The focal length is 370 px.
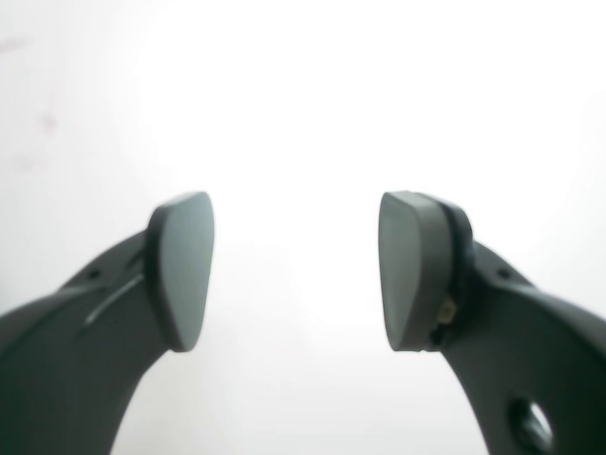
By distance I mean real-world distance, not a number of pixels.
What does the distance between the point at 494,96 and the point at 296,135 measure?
11.5 centimetres

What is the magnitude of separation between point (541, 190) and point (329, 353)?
0.13 meters

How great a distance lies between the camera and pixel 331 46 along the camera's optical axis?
254 mm

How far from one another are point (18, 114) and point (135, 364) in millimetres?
300

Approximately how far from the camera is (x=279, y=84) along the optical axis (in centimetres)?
24.9

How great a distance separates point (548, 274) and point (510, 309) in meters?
0.12

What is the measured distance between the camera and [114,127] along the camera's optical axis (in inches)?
10.25

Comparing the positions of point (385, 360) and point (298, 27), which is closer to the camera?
point (385, 360)

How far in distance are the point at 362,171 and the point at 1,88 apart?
0.31 meters

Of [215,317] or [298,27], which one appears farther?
[298,27]

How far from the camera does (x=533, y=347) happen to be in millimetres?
65

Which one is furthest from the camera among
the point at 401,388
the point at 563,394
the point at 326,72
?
the point at 326,72

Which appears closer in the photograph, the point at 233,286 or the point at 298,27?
the point at 233,286

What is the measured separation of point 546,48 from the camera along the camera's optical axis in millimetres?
219

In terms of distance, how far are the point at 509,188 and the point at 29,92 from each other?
0.35 metres

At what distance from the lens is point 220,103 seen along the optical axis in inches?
9.96

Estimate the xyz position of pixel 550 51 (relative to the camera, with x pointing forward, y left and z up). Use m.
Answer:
(0.218, -0.144, 0.103)

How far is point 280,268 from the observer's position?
0.634 feet

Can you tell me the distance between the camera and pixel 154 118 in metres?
0.26

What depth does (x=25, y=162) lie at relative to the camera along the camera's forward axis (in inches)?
10.31

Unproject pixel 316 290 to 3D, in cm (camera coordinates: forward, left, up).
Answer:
(18.5, -0.7, -3.1)

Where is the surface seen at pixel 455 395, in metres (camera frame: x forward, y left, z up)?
(0.155, -0.064, -0.071)

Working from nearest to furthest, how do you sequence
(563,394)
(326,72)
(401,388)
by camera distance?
(563,394) < (401,388) < (326,72)
